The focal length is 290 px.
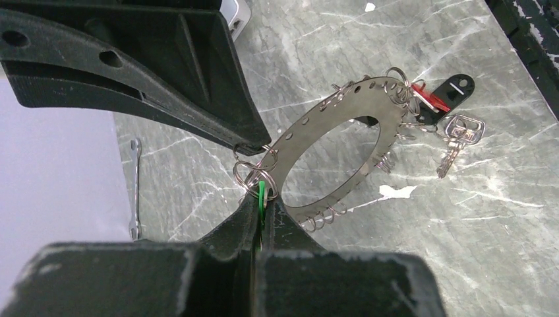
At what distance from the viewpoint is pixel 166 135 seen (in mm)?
536

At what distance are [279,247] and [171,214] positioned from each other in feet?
1.657

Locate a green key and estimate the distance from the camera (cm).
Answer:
[262,191], 13.1 cm

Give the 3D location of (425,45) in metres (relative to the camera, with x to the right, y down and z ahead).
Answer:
(0.125, -0.097, 0.241)

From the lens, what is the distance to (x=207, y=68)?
15.2cm

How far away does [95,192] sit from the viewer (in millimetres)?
620

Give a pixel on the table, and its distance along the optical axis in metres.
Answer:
[461, 231], 0.227 metres

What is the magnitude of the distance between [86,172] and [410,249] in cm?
66.1

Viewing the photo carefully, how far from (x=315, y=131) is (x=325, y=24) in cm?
20.8

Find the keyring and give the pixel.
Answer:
(369, 99)

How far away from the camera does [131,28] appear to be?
136 mm

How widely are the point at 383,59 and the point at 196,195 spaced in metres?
0.351

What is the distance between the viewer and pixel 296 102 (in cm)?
33.2

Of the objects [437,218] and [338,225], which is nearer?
[437,218]

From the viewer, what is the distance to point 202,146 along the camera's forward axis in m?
0.460

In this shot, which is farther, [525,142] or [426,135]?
[426,135]

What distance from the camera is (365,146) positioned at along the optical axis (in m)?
0.278

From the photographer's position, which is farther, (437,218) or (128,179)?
(128,179)

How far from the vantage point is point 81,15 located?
0.121m

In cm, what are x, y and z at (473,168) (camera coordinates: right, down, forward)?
(15.3, 0.6, 22.1)
